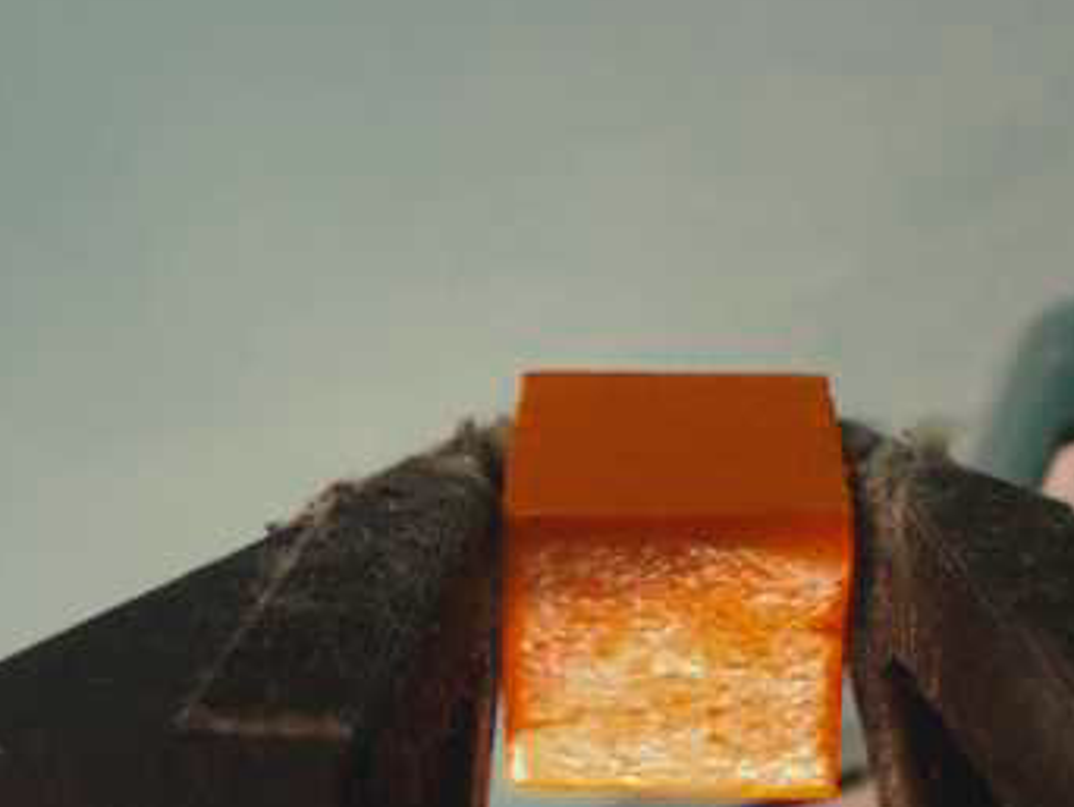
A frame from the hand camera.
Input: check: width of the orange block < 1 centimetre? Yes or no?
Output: No
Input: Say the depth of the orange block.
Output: Approx. 13.2 centimetres
